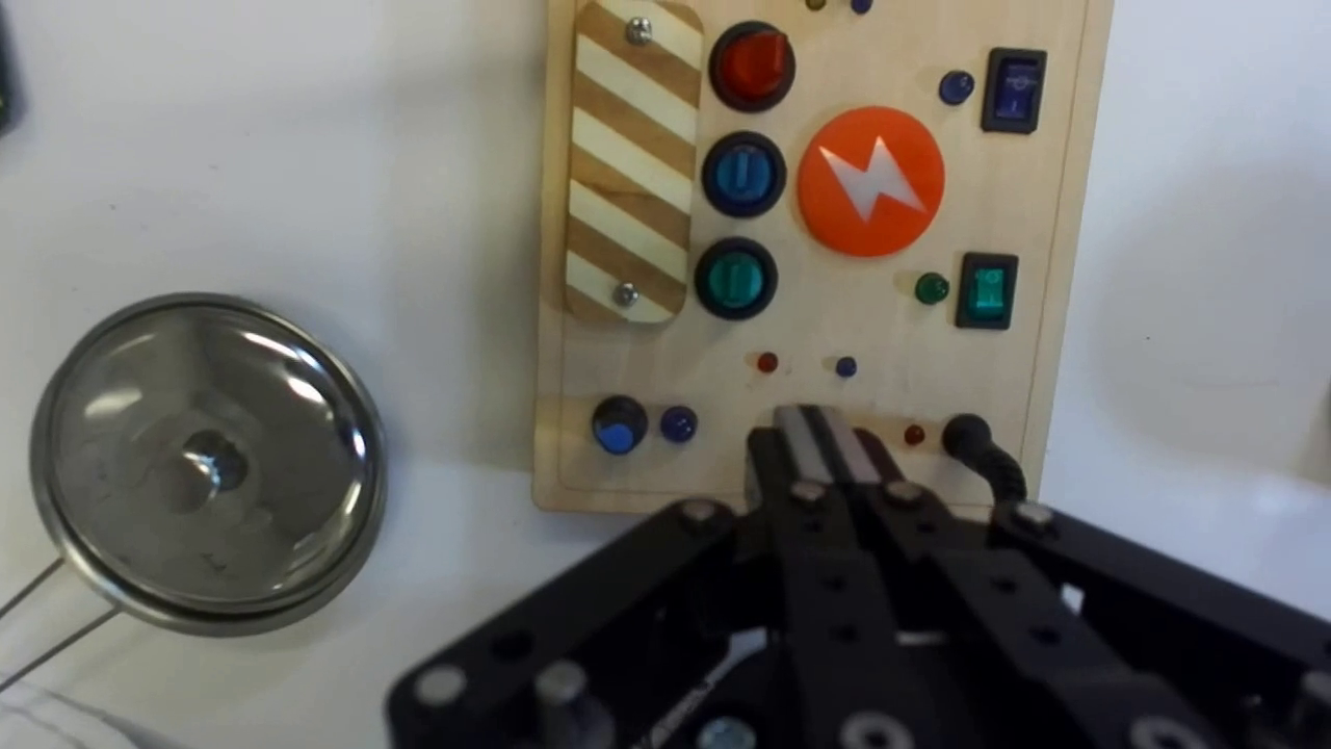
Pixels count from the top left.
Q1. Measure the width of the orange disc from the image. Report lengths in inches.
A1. Roughly 1.6 inches

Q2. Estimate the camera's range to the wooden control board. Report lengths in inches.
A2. Roughly 8.5 inches

